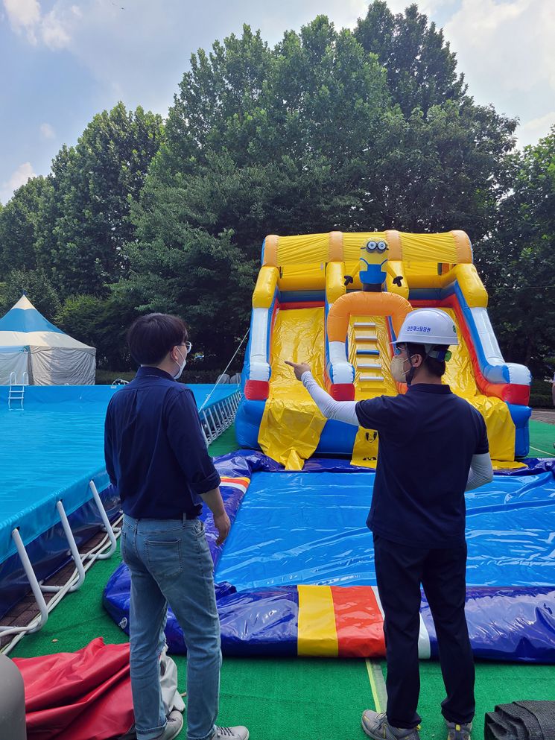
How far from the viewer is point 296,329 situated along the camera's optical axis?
24.3 ft

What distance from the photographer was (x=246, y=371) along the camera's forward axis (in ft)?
19.6

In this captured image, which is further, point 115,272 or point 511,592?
point 115,272

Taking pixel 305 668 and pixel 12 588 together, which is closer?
pixel 305 668

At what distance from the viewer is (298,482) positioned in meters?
4.64

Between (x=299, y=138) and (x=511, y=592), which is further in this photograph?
(x=299, y=138)

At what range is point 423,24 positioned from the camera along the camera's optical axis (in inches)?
798

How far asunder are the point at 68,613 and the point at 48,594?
365 millimetres

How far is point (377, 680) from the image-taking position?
192 centimetres

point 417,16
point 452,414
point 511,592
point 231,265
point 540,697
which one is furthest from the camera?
point 417,16

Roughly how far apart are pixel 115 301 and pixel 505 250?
13.9m

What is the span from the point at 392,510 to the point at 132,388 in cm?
93

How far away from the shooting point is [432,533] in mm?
1440

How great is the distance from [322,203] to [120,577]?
1288 cm

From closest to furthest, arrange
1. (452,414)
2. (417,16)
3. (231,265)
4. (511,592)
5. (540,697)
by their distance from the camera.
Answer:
(452,414)
(540,697)
(511,592)
(231,265)
(417,16)

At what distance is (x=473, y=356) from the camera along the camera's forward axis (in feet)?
20.5

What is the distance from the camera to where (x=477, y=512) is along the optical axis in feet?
12.4

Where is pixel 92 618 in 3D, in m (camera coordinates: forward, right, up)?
(2.39, -0.96, -1.30)

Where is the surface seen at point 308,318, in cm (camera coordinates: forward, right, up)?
(756, 52, 85)

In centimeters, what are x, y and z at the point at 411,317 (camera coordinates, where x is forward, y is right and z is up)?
(156, 46, 18)

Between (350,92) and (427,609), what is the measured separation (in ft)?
52.1

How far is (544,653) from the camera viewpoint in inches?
79.1

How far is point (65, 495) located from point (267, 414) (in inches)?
119
